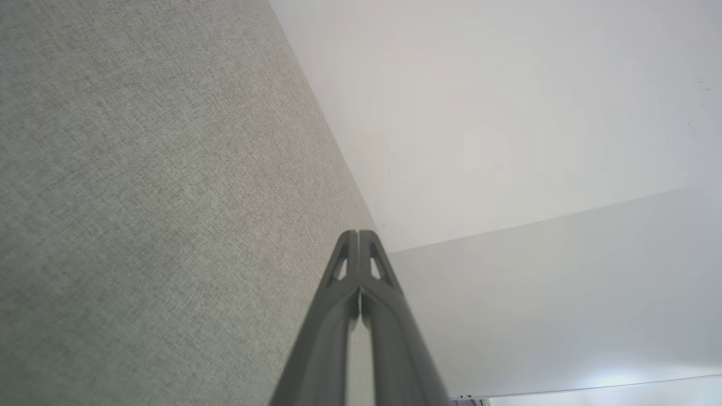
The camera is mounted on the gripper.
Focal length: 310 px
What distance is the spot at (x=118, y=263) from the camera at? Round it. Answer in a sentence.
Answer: The distance between the camera and the spot at (x=118, y=263) comes out to 13 centimeters.
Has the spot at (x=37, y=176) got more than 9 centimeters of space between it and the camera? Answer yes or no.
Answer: yes
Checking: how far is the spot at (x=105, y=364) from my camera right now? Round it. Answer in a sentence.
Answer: Along the camera's viewing axis, the spot at (x=105, y=364) is 12 centimeters out.
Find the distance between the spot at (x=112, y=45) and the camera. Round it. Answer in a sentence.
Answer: The spot at (x=112, y=45) is at a depth of 14 centimeters.
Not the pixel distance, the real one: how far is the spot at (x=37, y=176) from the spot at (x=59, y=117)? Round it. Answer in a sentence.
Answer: distance from the spot at (x=37, y=176) to the spot at (x=59, y=117) is roughly 3 centimeters
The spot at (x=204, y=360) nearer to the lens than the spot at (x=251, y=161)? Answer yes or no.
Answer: yes
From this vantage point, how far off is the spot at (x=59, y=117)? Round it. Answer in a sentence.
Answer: The spot at (x=59, y=117) lies at roughly 12 centimeters from the camera.
